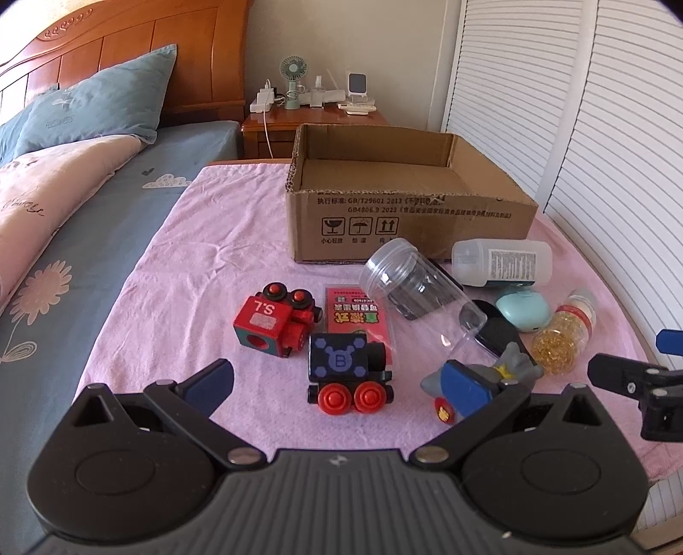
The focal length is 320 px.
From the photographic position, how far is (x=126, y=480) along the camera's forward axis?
43 mm

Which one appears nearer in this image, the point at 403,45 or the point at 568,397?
the point at 568,397

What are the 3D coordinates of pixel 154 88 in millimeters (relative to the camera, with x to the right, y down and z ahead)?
(-607, -657, 774)

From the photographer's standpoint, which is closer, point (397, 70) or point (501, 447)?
point (501, 447)

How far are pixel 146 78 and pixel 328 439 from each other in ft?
3.769

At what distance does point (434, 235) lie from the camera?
0.956 ft

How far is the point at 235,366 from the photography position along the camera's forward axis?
220 mm

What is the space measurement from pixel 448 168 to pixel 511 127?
533 mm

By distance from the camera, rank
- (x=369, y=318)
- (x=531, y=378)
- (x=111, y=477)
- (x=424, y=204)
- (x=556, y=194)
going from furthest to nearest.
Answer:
(x=556, y=194)
(x=424, y=204)
(x=369, y=318)
(x=531, y=378)
(x=111, y=477)

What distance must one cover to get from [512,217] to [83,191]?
81.7cm

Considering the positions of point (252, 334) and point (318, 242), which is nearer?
point (252, 334)

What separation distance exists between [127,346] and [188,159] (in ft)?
2.183

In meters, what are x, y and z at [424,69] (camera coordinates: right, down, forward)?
(0.373, -0.935, 1.104)

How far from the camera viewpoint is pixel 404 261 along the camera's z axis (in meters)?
0.226

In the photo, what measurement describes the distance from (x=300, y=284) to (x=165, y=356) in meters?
0.133

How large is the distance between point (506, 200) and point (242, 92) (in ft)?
3.444

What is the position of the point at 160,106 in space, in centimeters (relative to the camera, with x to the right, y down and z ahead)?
(-59.2, -60.1, 81.6)

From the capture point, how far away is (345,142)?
456 mm

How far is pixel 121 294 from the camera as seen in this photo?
261 millimetres

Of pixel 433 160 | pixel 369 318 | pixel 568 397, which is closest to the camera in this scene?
pixel 568 397

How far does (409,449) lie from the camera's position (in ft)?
0.589

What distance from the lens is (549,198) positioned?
62.5 cm

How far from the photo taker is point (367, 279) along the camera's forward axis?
23.3cm
